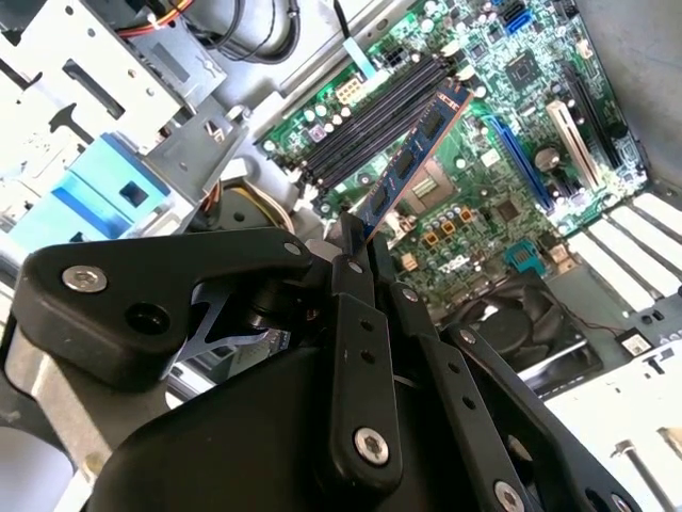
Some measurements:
Query: Between point (298, 383) and the ram at (410, 161), which is further from where the shot was taken?
Result: the ram at (410, 161)
Query: Between point (200, 47) and point (158, 170), which is further from where the shot was taken?
Result: point (200, 47)
Query: Between point (403, 48) and point (391, 192), which is further from where the shot was taken?
Result: point (403, 48)
Query: Between point (215, 367) and point (282, 81), which is further from where the shot was taken?
Result: point (282, 81)
Query: Estimate how far point (298, 383) lies from the ram at (410, 161) in the physical scene.
Result: 0.10 m
Query: Any idea how far point (158, 170) is from point (391, 192)?
Result: 0.12 m
